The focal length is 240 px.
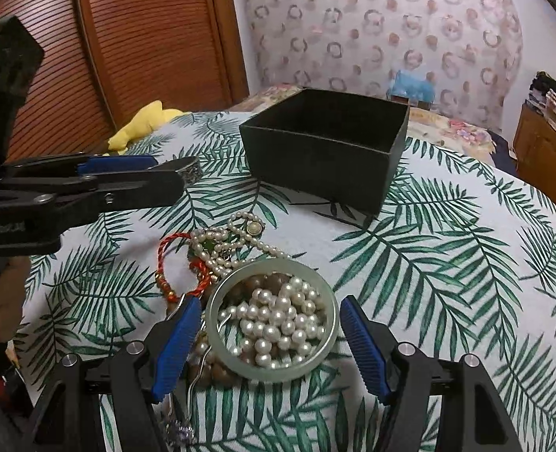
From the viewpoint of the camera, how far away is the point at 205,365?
0.370ft

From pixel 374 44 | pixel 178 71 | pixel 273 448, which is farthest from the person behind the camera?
pixel 374 44

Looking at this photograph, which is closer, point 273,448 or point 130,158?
point 273,448

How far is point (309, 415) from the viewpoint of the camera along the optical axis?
0.10m

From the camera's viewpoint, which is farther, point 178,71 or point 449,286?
point 178,71

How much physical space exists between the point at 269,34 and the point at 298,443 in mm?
2429

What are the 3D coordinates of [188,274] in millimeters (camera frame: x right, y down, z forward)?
(-66, 35, 167)

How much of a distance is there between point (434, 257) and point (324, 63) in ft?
6.94

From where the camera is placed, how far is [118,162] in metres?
0.14

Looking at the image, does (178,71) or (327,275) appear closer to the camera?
(327,275)

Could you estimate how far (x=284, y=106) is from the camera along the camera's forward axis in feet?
0.79

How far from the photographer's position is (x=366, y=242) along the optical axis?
0.552 feet

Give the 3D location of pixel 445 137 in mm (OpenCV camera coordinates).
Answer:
(766, -412, 869)

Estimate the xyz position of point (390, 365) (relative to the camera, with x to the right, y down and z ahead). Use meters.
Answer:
(0.039, 0.047, 0.067)

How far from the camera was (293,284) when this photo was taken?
0.13 meters

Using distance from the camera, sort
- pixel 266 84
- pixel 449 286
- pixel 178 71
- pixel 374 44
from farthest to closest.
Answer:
pixel 266 84
pixel 374 44
pixel 178 71
pixel 449 286

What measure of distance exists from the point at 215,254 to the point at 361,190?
11.7cm

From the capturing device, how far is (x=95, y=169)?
13.0 centimetres

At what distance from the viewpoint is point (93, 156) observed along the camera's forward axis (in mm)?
129

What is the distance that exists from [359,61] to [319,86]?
0.45 m

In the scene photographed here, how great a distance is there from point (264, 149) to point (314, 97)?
0.12 m

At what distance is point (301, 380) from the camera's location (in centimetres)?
11.0

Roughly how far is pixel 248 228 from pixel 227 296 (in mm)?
61
